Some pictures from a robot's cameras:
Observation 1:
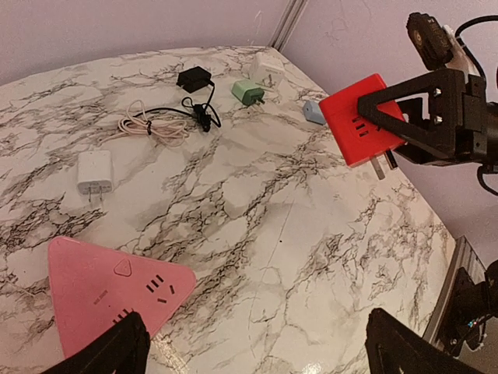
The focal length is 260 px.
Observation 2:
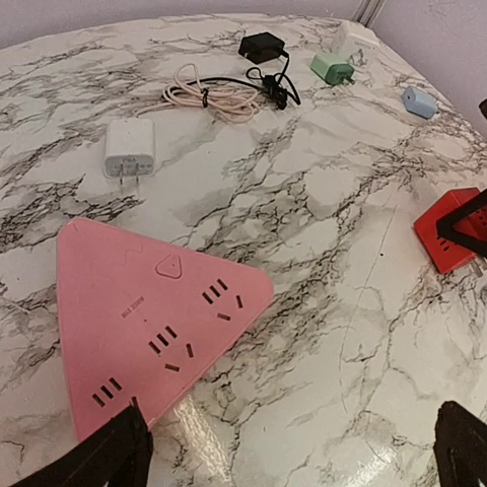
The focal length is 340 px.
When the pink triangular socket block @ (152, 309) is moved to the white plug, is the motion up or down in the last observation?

up

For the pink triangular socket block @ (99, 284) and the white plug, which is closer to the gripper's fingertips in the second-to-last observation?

pink triangular socket block

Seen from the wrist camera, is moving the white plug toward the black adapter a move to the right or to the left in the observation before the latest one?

right

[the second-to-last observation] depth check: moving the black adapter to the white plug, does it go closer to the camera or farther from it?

closer

